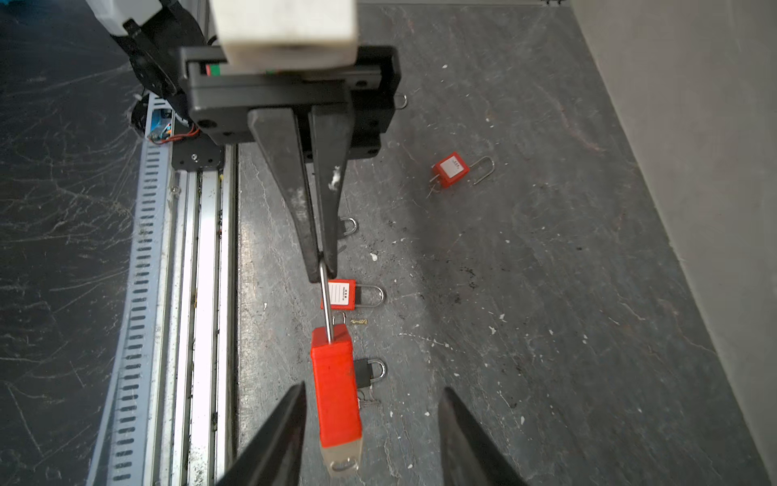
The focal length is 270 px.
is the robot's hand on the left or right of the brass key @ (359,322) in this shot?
right

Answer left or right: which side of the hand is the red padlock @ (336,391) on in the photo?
left

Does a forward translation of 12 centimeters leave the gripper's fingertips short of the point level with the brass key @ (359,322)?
yes

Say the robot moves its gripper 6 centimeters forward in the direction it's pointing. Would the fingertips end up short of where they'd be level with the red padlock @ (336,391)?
no

